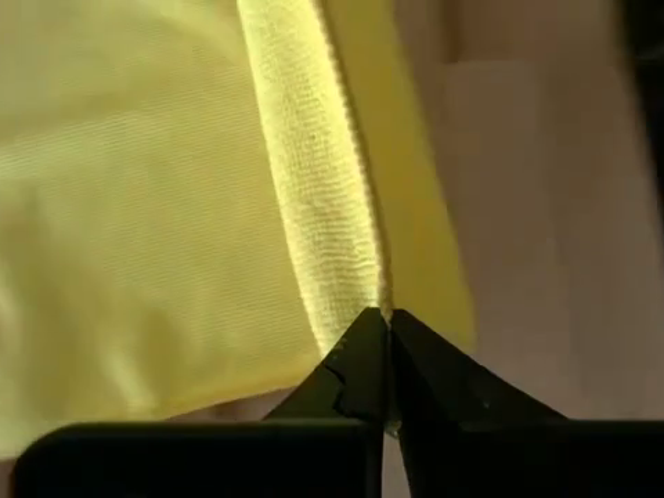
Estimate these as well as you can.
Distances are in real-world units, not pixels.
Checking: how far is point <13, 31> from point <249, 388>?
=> 22.4 cm
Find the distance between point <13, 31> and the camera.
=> 24.2 cm
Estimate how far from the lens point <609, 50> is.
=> 22.5 cm
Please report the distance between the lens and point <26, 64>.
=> 23.9 cm
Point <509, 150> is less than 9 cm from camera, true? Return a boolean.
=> False
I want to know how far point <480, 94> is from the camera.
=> 22.6 cm
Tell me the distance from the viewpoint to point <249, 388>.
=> 21.2 cm
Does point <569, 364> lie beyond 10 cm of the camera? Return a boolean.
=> True
